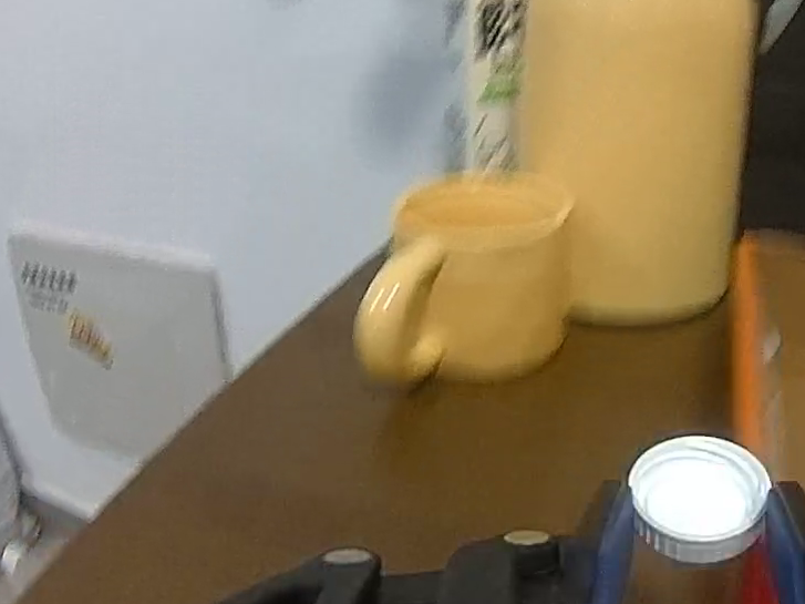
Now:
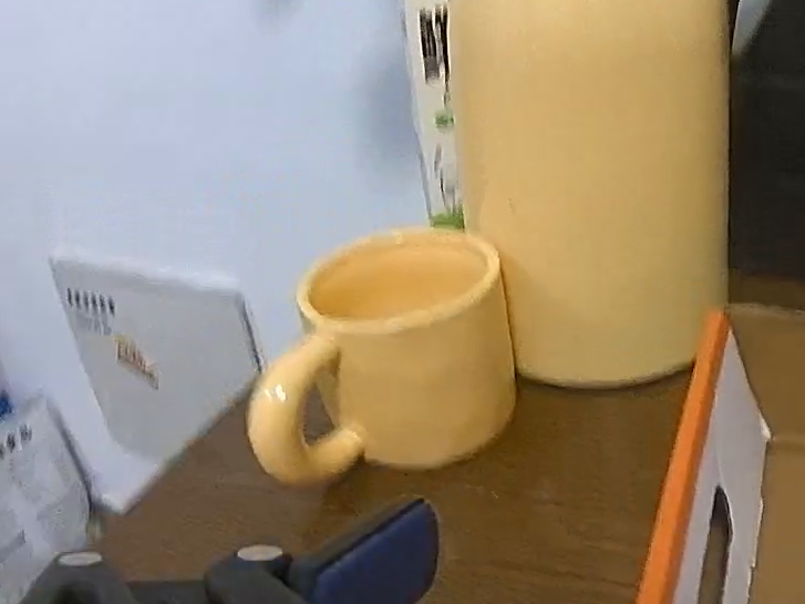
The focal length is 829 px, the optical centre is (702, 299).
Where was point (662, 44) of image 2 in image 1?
[712, 37]
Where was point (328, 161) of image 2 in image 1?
[324, 142]
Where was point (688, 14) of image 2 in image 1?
[731, 16]
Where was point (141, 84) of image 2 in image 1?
[135, 57]
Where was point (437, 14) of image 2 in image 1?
[495, 1]
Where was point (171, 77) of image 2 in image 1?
[168, 52]
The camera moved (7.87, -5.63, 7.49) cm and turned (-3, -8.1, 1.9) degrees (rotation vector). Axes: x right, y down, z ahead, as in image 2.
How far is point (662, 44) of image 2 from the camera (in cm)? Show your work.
Same point in image 1: (712, 37)
Lens distortion: too large to triangulate
Depth: about 35.2 cm
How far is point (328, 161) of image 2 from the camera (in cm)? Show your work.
Same point in image 1: (324, 142)
Lens distortion: too large to triangulate
Depth: about 71.8 cm
